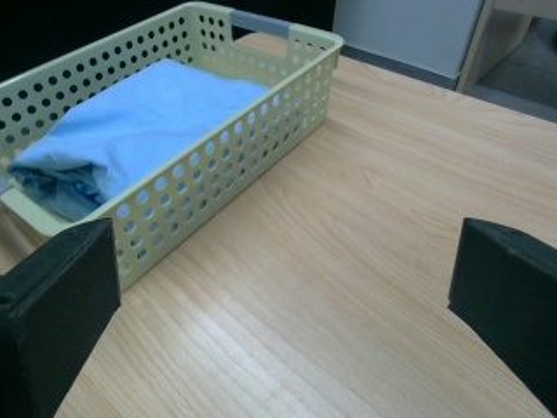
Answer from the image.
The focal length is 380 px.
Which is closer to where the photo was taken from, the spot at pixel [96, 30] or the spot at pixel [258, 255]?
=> The spot at pixel [258, 255].
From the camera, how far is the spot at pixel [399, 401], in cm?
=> ~21.4 cm.
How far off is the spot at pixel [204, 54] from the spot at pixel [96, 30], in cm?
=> ~110.3 cm.
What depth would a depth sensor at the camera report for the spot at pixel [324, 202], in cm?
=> ~32.0 cm.
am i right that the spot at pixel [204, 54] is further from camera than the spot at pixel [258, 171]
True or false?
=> True.
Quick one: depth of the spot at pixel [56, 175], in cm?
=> ~30.7 cm.
